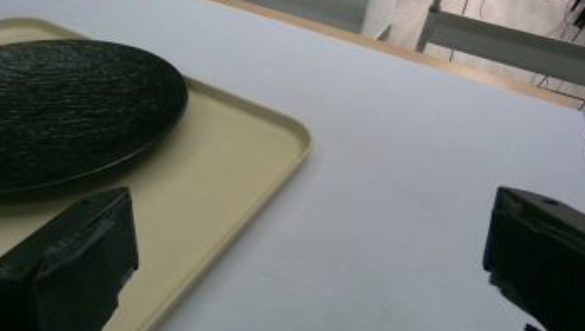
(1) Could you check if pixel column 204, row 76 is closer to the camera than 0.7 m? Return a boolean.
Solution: True
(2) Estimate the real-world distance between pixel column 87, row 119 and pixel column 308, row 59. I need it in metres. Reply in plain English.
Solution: The distance separating pixel column 87, row 119 and pixel column 308, row 59 is roughly 0.250 m.
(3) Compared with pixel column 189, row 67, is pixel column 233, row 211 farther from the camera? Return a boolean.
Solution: False
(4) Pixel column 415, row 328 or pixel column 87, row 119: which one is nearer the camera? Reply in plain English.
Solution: Between pixel column 415, row 328 and pixel column 87, row 119, the lens is nearest to pixel column 415, row 328.
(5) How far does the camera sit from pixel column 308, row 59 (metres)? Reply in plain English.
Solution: The camera sees pixel column 308, row 59 at a depth of 0.425 m.
